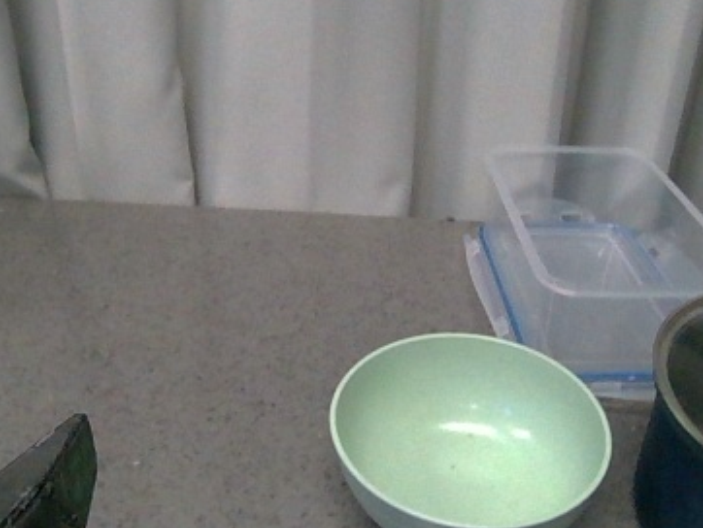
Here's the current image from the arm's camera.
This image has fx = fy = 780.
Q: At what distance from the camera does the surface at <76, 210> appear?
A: Its depth is about 27.9 inches.
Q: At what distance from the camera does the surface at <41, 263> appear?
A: Its depth is about 24.6 inches.
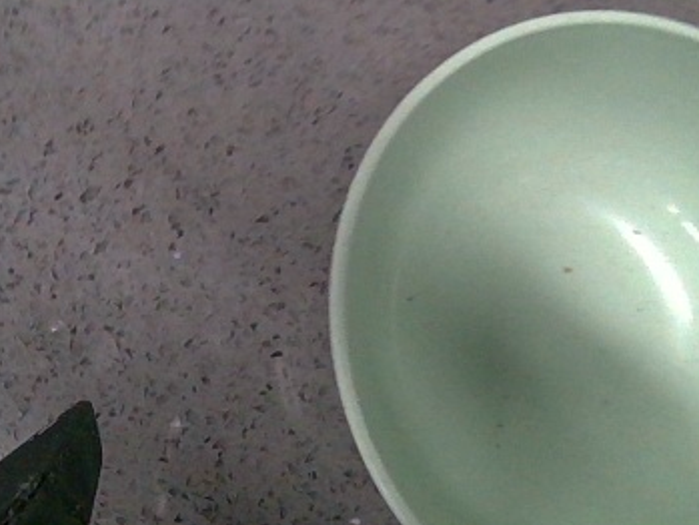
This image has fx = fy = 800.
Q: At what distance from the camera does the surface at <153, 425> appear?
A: Its depth is about 7.6 inches.
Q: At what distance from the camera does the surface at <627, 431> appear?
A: Its depth is about 8.2 inches.
